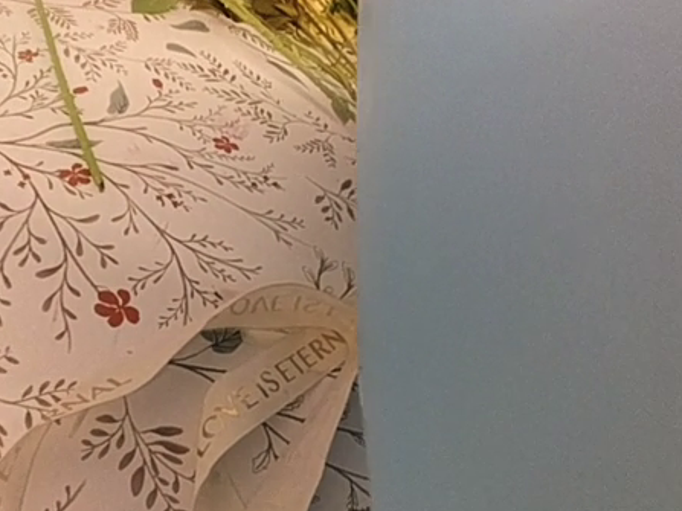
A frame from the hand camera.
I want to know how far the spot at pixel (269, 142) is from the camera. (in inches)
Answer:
~12.1 inches.
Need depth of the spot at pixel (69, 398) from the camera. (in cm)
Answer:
~16.2 centimeters.
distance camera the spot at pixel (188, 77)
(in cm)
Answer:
~31.4 centimeters.
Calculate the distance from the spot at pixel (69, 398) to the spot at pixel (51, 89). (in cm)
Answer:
~18.3 centimeters.
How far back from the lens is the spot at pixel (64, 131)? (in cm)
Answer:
~24.0 centimeters.
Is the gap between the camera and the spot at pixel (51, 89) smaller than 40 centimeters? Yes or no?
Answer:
Yes.
